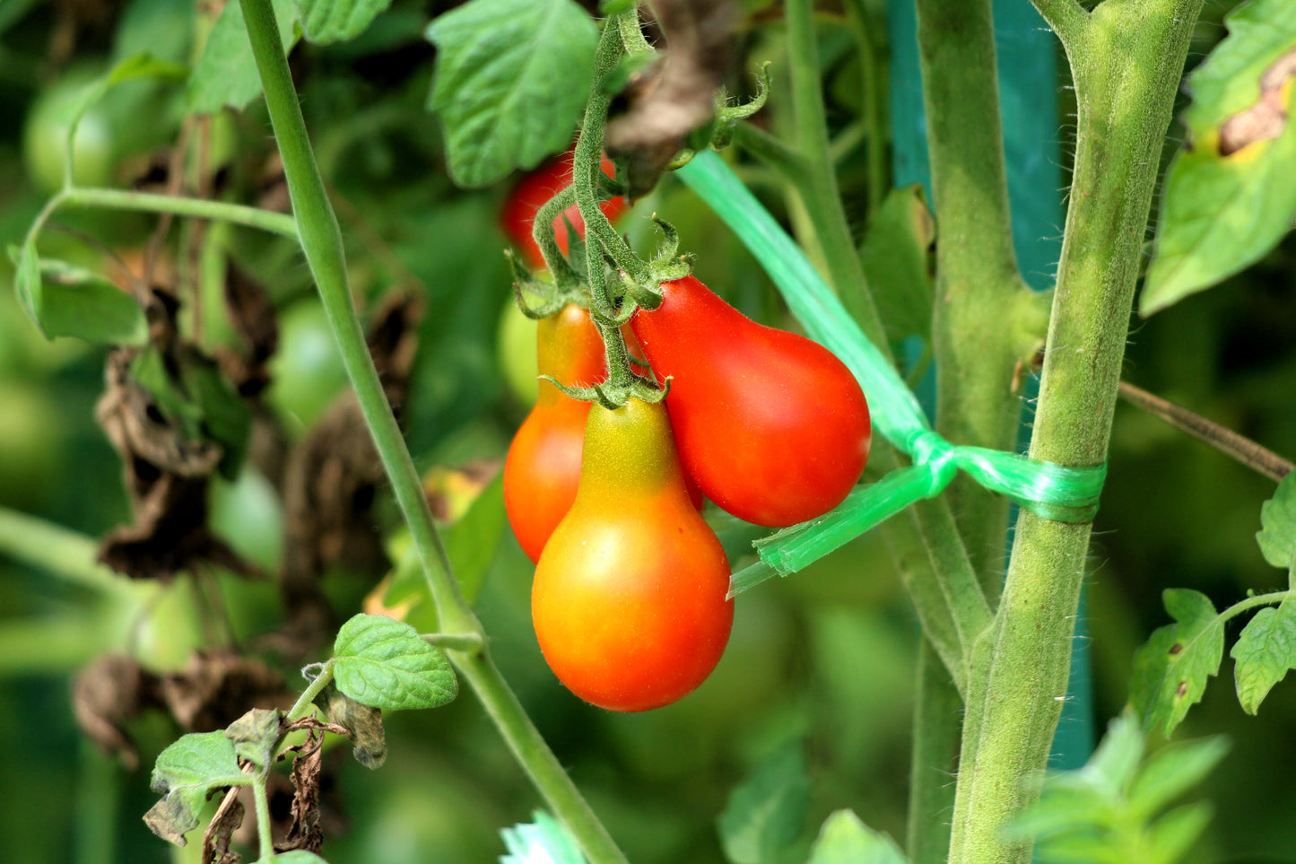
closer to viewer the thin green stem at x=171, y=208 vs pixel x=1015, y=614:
pixel x=1015, y=614
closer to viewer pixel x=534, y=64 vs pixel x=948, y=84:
pixel x=534, y=64
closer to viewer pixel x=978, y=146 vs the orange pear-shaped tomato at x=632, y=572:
orange pear-shaped tomato at x=632, y=572
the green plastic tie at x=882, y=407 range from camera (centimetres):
31.3
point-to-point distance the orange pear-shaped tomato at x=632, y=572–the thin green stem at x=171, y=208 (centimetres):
12.0
